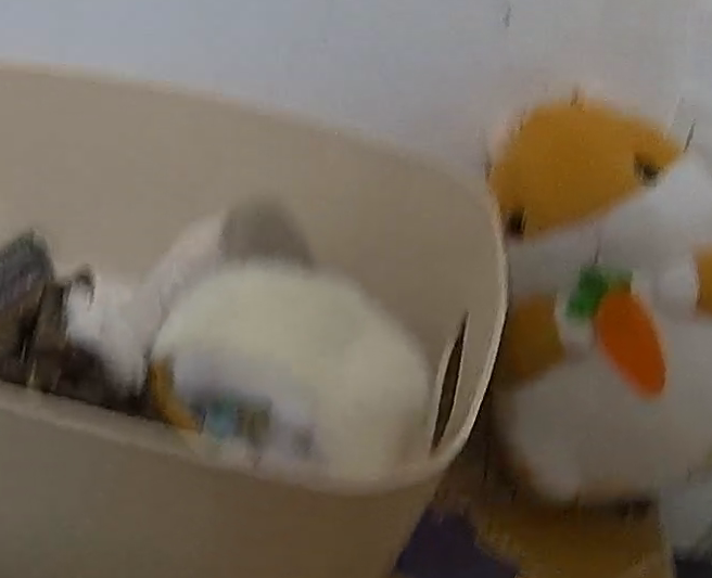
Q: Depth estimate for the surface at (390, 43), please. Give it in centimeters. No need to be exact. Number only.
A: 36
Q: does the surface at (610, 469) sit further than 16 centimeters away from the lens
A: yes
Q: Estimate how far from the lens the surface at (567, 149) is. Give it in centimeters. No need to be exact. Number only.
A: 33
